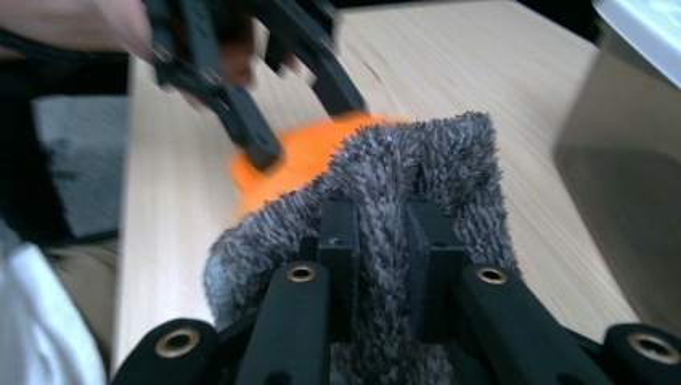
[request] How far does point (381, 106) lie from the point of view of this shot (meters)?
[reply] 0.367 meters.
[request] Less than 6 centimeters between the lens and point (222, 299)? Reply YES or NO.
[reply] NO.
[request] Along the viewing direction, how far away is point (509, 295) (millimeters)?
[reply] 61 millimeters.
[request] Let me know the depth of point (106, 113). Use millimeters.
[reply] 1405 millimeters.
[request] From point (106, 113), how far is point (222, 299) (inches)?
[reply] 64.9 inches.
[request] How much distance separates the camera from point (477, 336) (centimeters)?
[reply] 6.0 centimeters.
